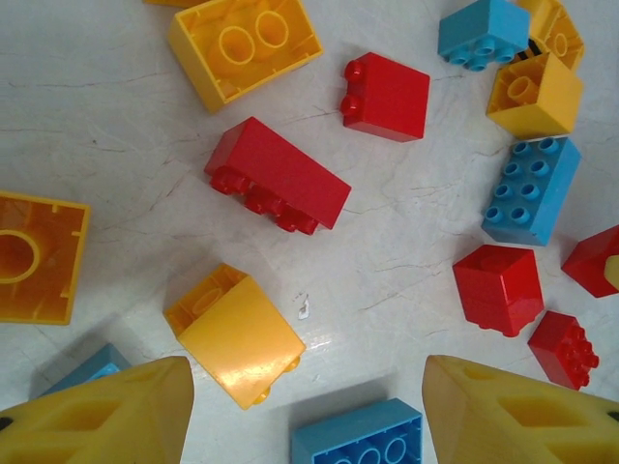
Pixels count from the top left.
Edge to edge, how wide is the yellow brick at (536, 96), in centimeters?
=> 4.9 cm.
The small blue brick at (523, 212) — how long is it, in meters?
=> 0.067 m.
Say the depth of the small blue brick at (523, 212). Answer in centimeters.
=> 21.5 cm.
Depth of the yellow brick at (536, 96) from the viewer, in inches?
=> 8.4 in.
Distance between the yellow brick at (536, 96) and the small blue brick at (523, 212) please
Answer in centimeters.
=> 6.6 cm.
